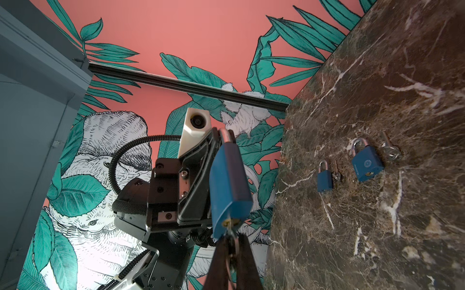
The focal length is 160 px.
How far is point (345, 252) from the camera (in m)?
0.257
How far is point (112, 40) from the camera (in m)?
0.608
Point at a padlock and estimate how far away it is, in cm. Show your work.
Position in the image: (367, 163)
Endpoints: (354, 140), (372, 177)
Size in the image = sqrt((372 - 354)**2 + (177 - 140)**2) = 41 px
True size ~ 6.4 cm
Depth = focal length * true size / size in the image = 160 * 6.4 / 41 = 25.0 cm
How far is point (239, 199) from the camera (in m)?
0.078
